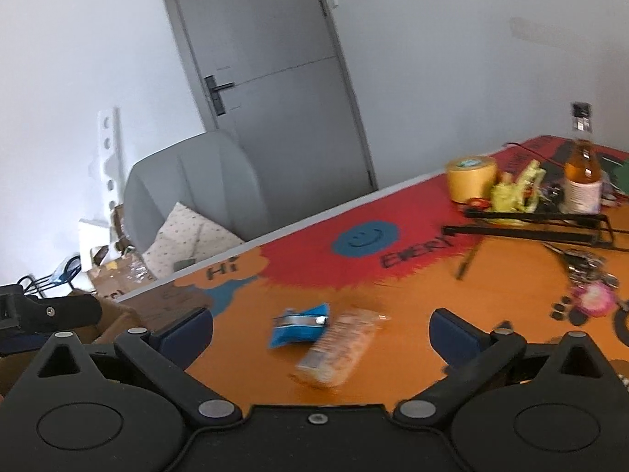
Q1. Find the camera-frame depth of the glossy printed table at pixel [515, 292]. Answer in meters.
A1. 0.295 meters

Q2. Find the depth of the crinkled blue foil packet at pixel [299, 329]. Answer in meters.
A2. 0.314 meters

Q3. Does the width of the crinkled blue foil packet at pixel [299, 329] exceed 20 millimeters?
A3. yes

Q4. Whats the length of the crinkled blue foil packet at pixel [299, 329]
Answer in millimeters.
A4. 57 millimeters

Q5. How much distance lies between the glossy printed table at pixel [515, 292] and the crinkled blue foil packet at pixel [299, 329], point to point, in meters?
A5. 0.215 meters

